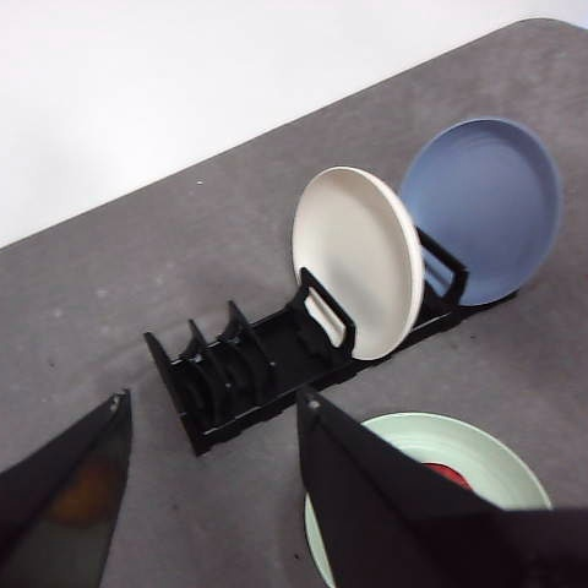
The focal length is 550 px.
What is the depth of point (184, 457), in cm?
58.0
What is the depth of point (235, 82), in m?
0.880
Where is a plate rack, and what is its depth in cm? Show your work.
Pixel: (255, 366)
Edges: (303, 269), (356, 374)
Size in pixels = √((356 - 303)² + (374 - 269)²) = 118 px
True size ≈ 13.0 cm
Depth = focal length · true size / size in pixels = 550 · 13.0 / 118 = 60.6 cm
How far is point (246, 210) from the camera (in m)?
0.831
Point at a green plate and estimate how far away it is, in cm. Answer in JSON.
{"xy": [482, 444], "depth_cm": 50.8}
